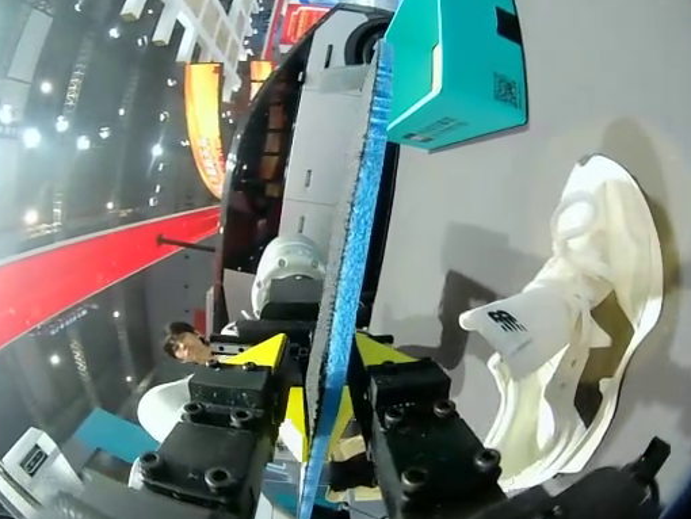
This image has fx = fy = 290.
Query: How far into the scene is the spot at pixel (435, 229), counting from the camera? Use meters.
Result: 0.60 meters
Query: How much is the distance from the spot at pixel (167, 248) to the spot at pixel (128, 304)? Use meters.
Result: 1.62 meters
Query: How much more distant from the viewpoint is the spot at pixel (167, 248) than the spot at pixel (95, 96)? Use meters.
Result: 2.62 meters
Query: depth of the spot at pixel (128, 304)
Use meters.
Result: 4.74 meters
Query: Please determine how far apart the spot at pixel (95, 96) and the spot at pixel (323, 205) are. Use meters.
Result: 4.92 meters
Query: dist the spot at pixel (435, 229) to the spot at pixel (255, 424)? Use meters.
Result: 0.58 meters
Query: For this image, is the camera closer to the spot at pixel (255, 424) or not, when compared with the spot at pixel (277, 23)? Reply YES or NO.
Result: YES
Query: How far away does the spot at pixel (323, 205) sit from the point where this was shot? Use meters.
Result: 2.53 meters
